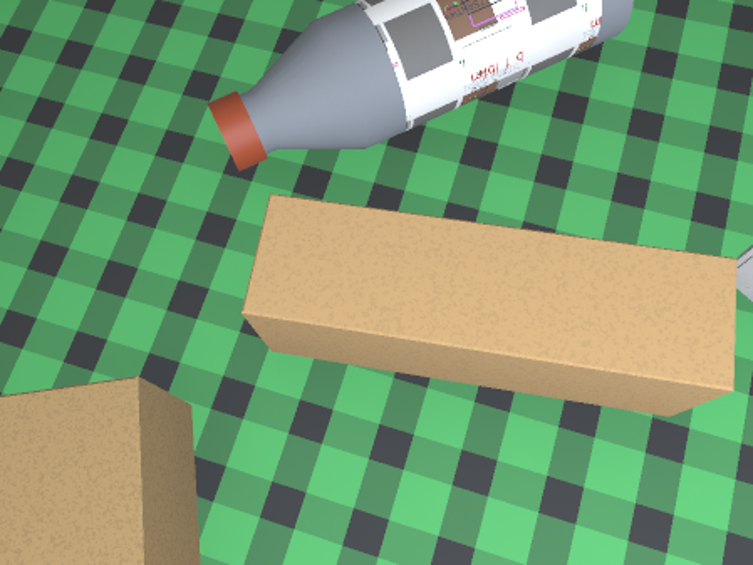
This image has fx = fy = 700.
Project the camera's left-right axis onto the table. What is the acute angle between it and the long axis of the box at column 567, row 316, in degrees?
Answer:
10
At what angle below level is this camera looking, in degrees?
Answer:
71
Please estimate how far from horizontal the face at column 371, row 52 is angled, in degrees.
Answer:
20
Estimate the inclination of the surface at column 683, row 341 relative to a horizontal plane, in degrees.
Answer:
0
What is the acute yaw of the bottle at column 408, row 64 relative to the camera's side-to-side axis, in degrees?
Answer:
26
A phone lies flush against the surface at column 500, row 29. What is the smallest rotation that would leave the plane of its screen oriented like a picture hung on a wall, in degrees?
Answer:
46
